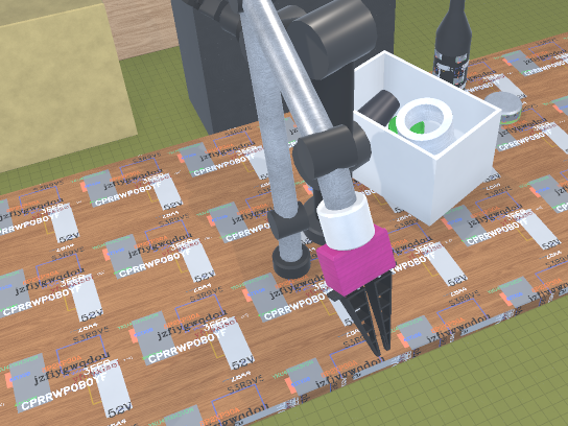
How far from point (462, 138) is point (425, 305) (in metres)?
0.31

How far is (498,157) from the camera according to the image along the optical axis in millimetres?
1591

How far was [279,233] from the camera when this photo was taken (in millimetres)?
1301

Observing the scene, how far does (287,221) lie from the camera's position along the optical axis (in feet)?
4.27

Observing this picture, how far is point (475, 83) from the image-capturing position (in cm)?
178.0

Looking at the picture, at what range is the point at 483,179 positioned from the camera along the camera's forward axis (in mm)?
1537

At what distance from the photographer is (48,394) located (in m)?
1.26

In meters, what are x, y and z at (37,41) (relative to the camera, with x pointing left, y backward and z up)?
(0.838, -2.678, 0.585)

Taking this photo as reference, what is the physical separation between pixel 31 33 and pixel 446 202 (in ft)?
5.79

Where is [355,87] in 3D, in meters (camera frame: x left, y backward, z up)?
(-0.148, -1.575, 0.261)

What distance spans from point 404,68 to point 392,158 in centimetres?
23.9

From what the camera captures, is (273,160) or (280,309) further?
(280,309)

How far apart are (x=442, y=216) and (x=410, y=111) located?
0.22 m

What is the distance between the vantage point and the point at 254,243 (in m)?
1.46

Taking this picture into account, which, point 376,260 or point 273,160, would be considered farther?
point 273,160

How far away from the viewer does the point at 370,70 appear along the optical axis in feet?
5.19

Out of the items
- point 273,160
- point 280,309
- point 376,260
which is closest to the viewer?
point 376,260
